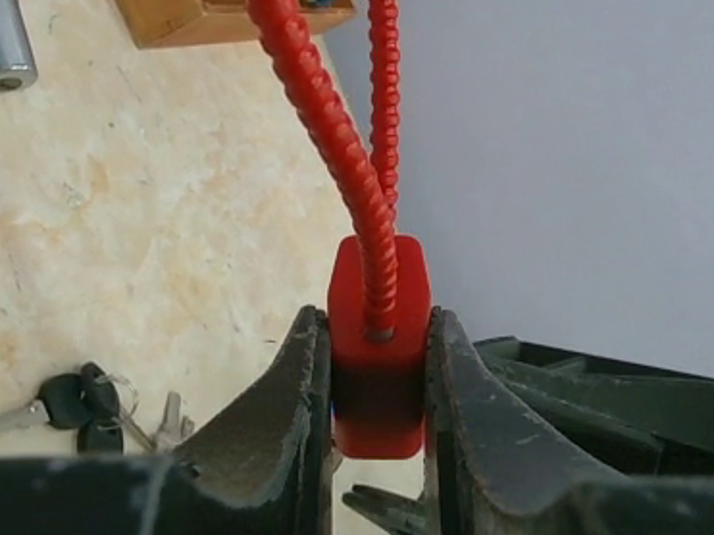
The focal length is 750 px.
Query: If I'm looking through this camera, how far away is the spot at pixel 201,303?
A: 0.42 meters B: 0.21 meters
Result: A: 0.42 meters
Query: Which is farther out, the spot at pixel 426,343 or the spot at pixel 31,262?
A: the spot at pixel 31,262 B: the spot at pixel 426,343
Result: A: the spot at pixel 31,262
Query: Between the spot at pixel 426,343 and the spot at pixel 368,218, how far is it?
A: 0.14 meters B: 0.06 meters C: 0.03 meters
Result: C: 0.03 meters
